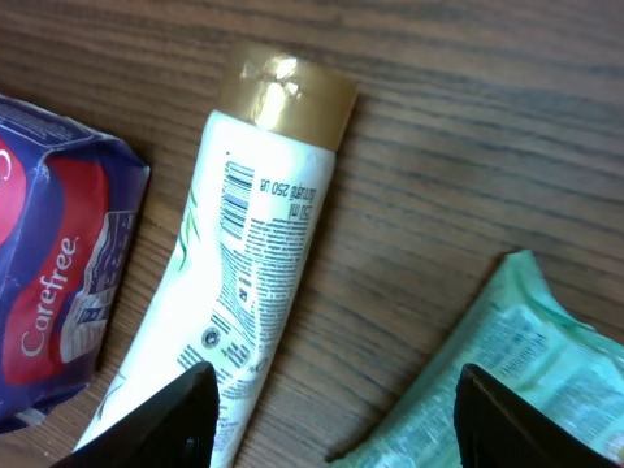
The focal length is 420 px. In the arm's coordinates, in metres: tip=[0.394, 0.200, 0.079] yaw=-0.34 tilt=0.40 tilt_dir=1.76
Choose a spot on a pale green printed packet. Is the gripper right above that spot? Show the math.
Pale green printed packet: pixel (573, 372)
Going straight down, the gripper lands at: (378, 296)
Error right in the picture ≈ 0.070 m
Error up in the picture ≈ -0.017 m
Picture right, in the arm's axes = (cos(yaw), sin(yaw)) = (cos(-0.34), sin(-0.34)) = (0.943, -0.333)
Picture up, in the arm's axes = (-sin(yaw), cos(yaw)) = (0.333, 0.943)
Move = error right × picture right + error up × picture up = 0.070 × (0.943, -0.333) + (-0.017) × (0.333, 0.943) = (0.060, -0.039) m
New position = tip + move = (0.394, 0.200) + (0.060, -0.039) = (0.454, 0.161) m
Distance to move = √(0.060² + (-0.039)²) = 0.072 m
Lined up (within 0.02 m)? 0.072 ≥ 0.02, so no
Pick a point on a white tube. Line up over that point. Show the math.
White tube: pixel (217, 312)
Going straight down, the gripper lands at: (378, 296)
Error right in the picture ≈ -0.058 m
Error up in the picture ≈ -0.003 m
Picture right, in the arm's axes = (cos(yaw), sin(yaw)) = (cos(-0.34), sin(-0.34)) = (0.943, -0.333)
Picture up, in the arm's axes = (-sin(yaw), cos(yaw)) = (0.333, 0.943)
Move = error right × picture right + error up × picture up = -0.058 × (0.943, -0.333) + (-0.003) × (0.333, 0.943) = (-0.056, 0.016) m
New position = tip + move = (0.394, 0.200) + (-0.056, 0.016) = (0.338, 0.216) m
Distance to move = √((-0.056)² + 0.016²) = 0.058 m
Lined up already (within 0.02 m)? 0.058 ≥ 0.02, so no
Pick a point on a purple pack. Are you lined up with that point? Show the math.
Purple pack: pixel (33, 181)
Going straight down, the gripper lands at: (378, 296)
Error right in the picture ≈ -0.117 m
Error up in the picture ≈ 0.048 m
Picture right, in the arm's axes = (cos(yaw), sin(yaw)) = (cos(-0.34), sin(-0.34)) = (0.943, -0.333)
Picture up, in the arm's axes = (-sin(yaw), cos(yaw)) = (0.333, 0.943)
Move = error right × picture right + error up × picture up = -0.117 × (0.943, -0.333) + 0.048 × (0.333, 0.943) = (-0.094, 0.084) m
New position = tip + move = (0.394, 0.200) + (-0.094, 0.084) = (0.300, 0.284) m
Distance to move = √((-0.094)² + 0.084²) = 0.126 m
Lined up (within 0.02 m)? 0.126 ≥ 0.02, so no
